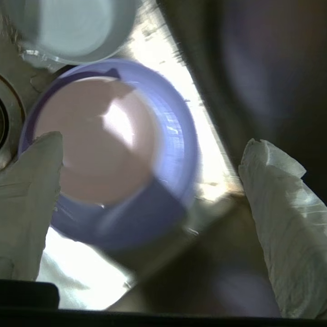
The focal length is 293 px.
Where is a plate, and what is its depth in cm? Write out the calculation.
Location: (171, 154)
Endpoints: (75, 240), (150, 68)
Span in pixels = √((150 − 75)² + (240 − 68)²) = 188 px
True span ≈ 21.0 cm
Distance = focal length × true span / span in pixels = 293 × 21.0 / 188 = 32.7 cm
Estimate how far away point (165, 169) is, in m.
0.358
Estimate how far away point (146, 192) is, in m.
0.359
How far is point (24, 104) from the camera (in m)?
0.301
